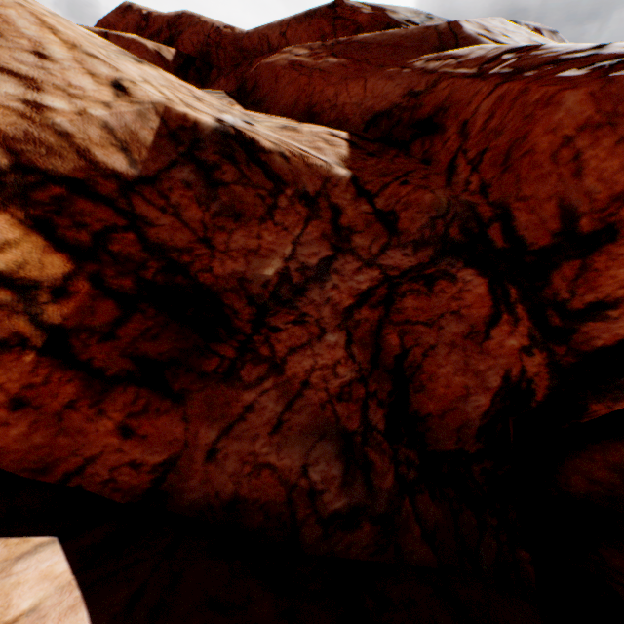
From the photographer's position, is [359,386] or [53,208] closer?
[53,208]

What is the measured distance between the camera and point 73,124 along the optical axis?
3.59m

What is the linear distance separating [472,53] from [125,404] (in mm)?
9563

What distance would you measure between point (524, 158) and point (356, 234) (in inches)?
109

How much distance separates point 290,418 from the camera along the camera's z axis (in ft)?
14.4

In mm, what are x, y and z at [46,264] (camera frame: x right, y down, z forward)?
(-2901, -516, 3406)

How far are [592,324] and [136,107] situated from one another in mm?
7204

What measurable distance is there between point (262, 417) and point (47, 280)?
9.88 ft

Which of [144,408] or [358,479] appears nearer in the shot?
[144,408]

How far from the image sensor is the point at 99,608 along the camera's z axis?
273cm

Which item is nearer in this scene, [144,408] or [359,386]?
[144,408]

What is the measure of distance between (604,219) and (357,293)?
3533mm

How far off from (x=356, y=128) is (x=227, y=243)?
16.6ft

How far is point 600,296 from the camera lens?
457 centimetres

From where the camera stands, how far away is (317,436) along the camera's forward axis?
4.43 meters

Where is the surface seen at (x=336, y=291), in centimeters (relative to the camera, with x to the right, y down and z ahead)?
(39, -33, 491)

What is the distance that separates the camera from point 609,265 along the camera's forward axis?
440 centimetres

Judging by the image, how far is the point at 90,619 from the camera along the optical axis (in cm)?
263

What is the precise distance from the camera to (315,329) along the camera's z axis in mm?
4723

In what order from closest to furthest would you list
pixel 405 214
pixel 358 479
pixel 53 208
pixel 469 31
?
pixel 53 208 → pixel 358 479 → pixel 405 214 → pixel 469 31

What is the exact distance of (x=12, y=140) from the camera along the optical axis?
126 inches

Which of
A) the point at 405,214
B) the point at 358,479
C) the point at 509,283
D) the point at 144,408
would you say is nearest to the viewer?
the point at 144,408

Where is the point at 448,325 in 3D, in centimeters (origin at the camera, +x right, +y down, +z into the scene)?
(231, 22, 525)
